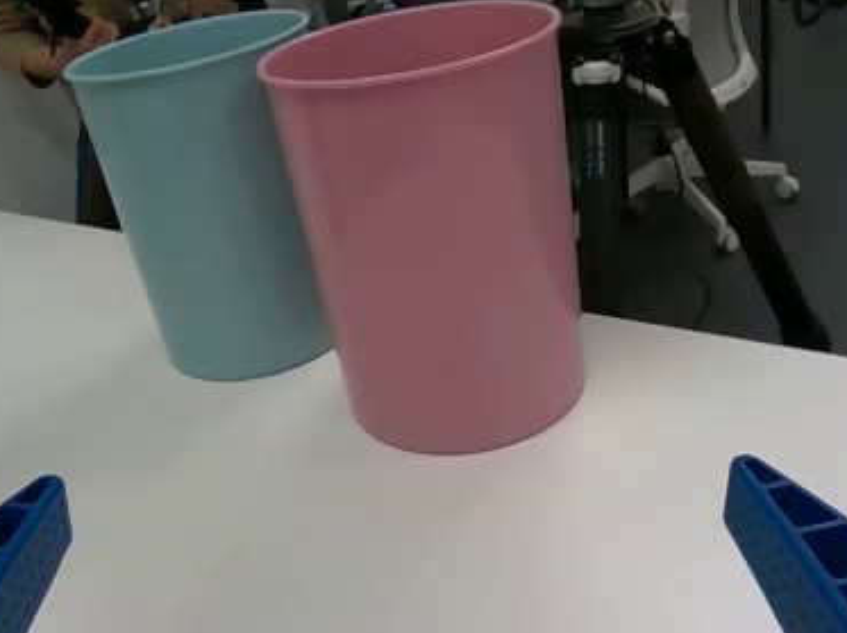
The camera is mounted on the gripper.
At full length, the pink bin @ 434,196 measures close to 0.265 m.
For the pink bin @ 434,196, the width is 0.139 m.
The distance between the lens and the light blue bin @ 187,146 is 0.535 m.
